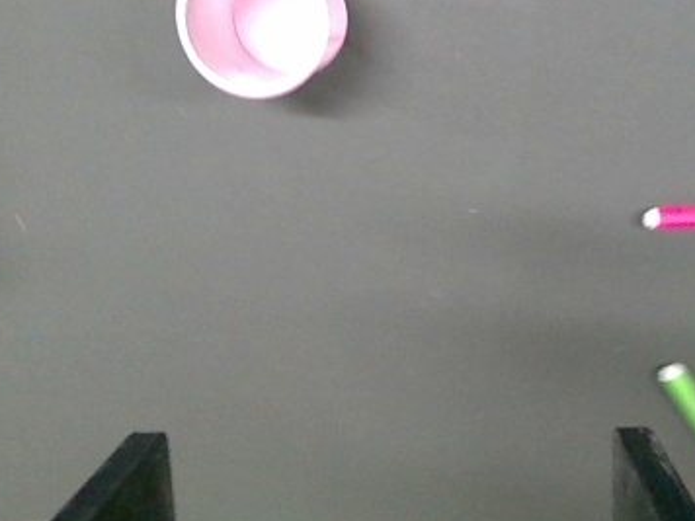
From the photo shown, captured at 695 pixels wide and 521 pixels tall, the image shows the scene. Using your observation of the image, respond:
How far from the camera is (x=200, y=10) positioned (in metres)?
0.468

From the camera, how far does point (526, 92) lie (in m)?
0.523

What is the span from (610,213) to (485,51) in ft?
0.497

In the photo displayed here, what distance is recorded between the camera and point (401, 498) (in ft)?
2.121

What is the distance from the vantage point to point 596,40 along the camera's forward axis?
1.650 ft

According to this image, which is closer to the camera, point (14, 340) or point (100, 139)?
point (100, 139)

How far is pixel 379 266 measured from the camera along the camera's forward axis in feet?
1.911

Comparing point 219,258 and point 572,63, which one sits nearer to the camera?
point 572,63

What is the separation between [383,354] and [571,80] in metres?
0.255

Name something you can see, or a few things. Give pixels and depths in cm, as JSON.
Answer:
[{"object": "pink cup", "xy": [258, 16], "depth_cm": 53.2}]

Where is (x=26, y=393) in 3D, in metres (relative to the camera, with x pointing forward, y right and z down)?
(0.663, -0.259, 0.106)

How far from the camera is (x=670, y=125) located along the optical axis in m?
0.514

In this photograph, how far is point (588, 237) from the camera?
21.67 inches

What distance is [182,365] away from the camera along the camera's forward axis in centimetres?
63.5

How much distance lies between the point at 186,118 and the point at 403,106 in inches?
6.29

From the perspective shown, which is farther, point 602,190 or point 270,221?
point 270,221

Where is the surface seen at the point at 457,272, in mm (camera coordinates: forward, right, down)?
(575, 85, 9)

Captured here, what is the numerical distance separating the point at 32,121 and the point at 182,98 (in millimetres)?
116
